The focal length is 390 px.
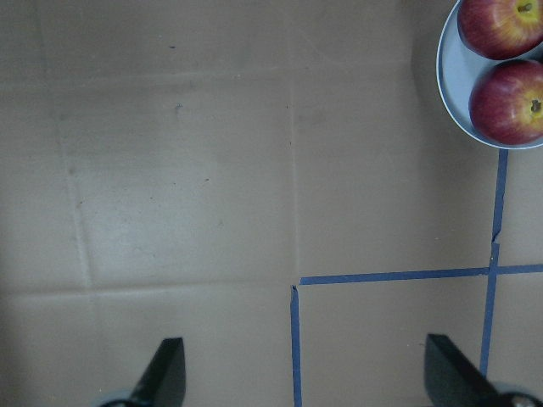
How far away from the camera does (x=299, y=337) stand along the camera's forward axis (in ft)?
1.597

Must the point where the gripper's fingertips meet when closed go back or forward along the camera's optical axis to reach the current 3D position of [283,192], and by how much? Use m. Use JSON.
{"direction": "forward", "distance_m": 0.280}

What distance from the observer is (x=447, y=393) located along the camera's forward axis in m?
0.126

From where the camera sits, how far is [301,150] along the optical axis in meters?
0.429

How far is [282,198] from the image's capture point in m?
0.442

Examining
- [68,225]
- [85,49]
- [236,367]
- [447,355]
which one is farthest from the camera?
[236,367]

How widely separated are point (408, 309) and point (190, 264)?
0.268 metres

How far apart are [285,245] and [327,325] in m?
0.117

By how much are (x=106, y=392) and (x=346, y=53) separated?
499 millimetres

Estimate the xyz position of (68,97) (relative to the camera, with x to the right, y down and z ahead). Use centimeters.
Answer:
(-21.4, -11.2, 41.1)

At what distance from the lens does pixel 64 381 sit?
0.496m

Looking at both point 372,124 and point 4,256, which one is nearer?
point 372,124

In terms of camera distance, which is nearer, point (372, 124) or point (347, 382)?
point (372, 124)

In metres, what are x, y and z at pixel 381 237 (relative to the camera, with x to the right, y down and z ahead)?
(0.126, 0.038, 0.455)

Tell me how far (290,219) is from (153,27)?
9.67 inches

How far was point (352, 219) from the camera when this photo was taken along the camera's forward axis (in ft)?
1.473

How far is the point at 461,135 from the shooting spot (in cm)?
42.6

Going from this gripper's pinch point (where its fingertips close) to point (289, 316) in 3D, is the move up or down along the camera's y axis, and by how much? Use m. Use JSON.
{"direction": "down", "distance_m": 0.078}

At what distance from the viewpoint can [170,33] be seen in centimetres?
39.8

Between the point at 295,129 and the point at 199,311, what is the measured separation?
0.245 metres

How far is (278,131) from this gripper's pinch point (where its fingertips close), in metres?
0.297

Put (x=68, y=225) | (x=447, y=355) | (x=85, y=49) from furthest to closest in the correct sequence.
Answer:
1. (x=68, y=225)
2. (x=85, y=49)
3. (x=447, y=355)

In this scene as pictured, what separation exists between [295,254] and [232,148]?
0.142 m

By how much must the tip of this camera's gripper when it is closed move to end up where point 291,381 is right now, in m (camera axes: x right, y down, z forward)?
(0.012, 0.169, 0.342)

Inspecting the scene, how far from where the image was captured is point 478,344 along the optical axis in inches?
19.34

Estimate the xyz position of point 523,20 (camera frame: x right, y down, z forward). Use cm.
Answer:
(21.4, -15.7, 33.3)

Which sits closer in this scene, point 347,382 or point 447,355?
point 447,355
